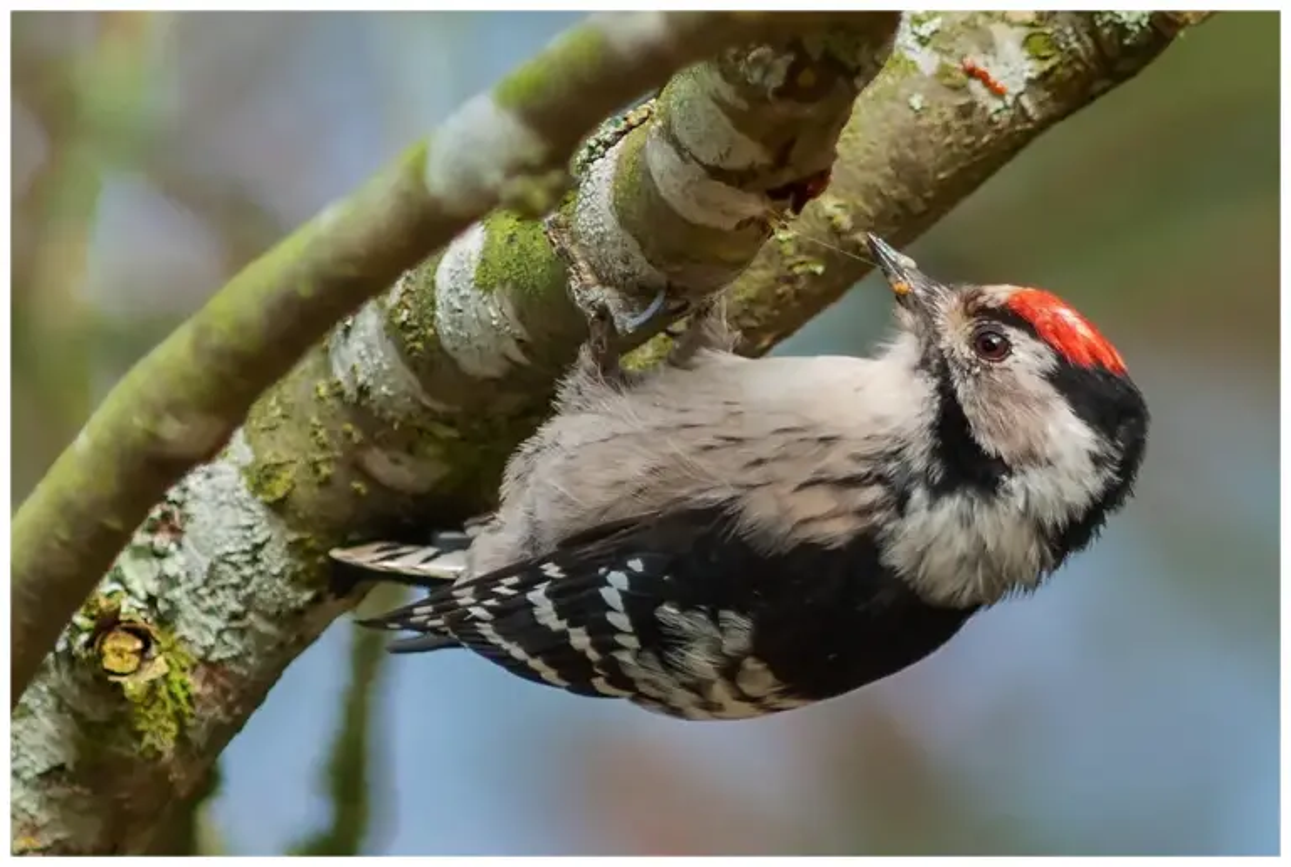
Question: Hey, how wide's the bird at [782, 503]?
Answer: 6.3 centimeters

Question: How much distance separates the camera from the bird at [782, 503]?
Answer: 31.3 centimeters

